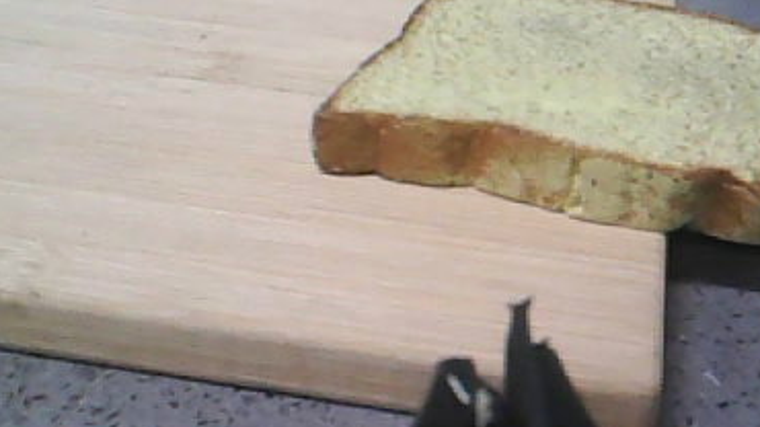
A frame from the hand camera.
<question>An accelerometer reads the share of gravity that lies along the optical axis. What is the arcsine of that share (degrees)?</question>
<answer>33</answer>
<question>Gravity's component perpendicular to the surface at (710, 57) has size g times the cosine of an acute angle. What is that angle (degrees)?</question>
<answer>1</answer>
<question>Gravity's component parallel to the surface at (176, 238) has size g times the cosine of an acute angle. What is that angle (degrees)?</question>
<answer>89</answer>
